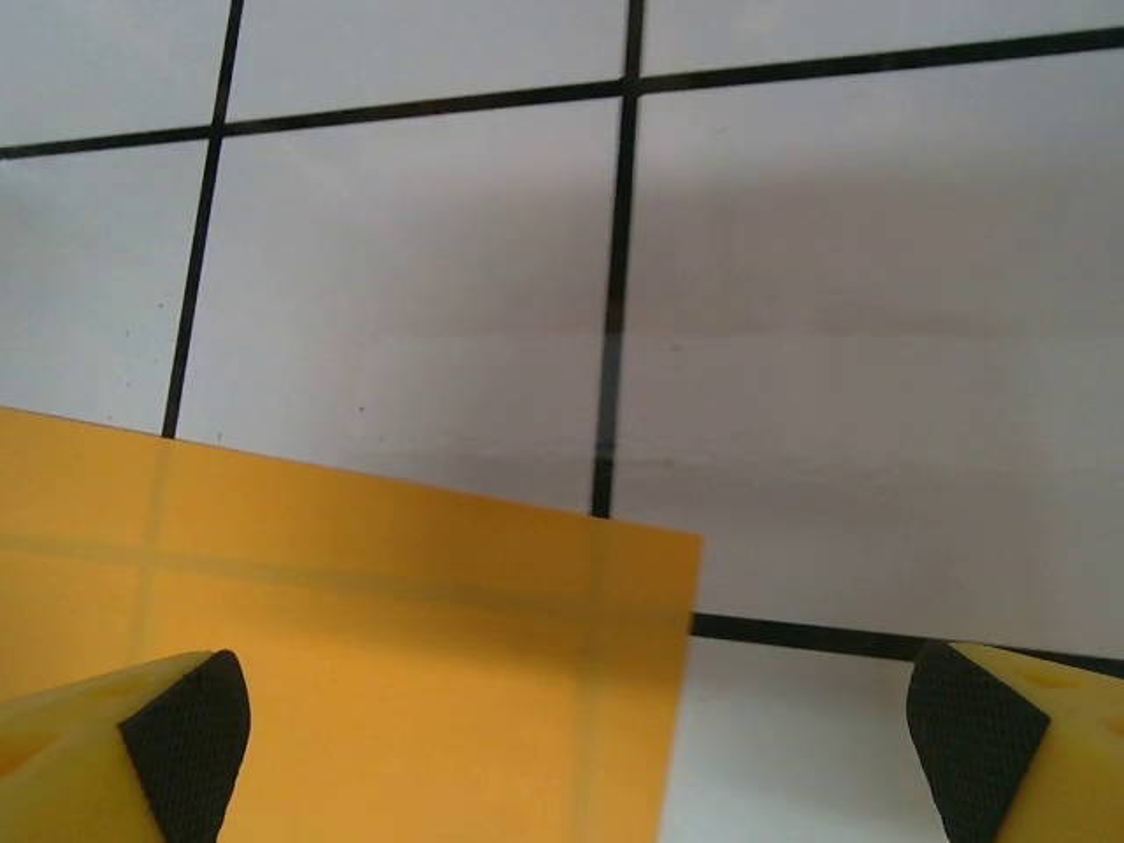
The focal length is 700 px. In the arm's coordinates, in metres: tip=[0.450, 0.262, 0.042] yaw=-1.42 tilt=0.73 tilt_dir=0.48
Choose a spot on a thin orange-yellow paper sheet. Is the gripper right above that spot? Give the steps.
Thin orange-yellow paper sheet: at (462, 659)
Spot straight below the gripper: (620, 661)
Offset right in the image: about -0.029 m
Offset up in the image: about -0.001 m
Image right, in the arm's axes = (cos(yaw), sin(yaw)) = (cos(-1.42), sin(-1.42)) = (0.150, -0.989)
Image up, in the arm's axes = (-sin(yaw), cos(yaw)) = (0.989, 0.150)
Move = offset right * image right + offset up * image up = -0.029 * (0.150, -0.989) + (-0.001) * (0.989, 0.150) = (-0.005, 0.029) m
Target = tip + move = (0.450, 0.262) + (-0.005, 0.029) = (0.445, 0.291) m
Distance to move = sqrt((-0.005)^2 + 0.029^2) = 0.029 m
Lined up (within 0.02 m)? 0.029 >= 0.02, so no
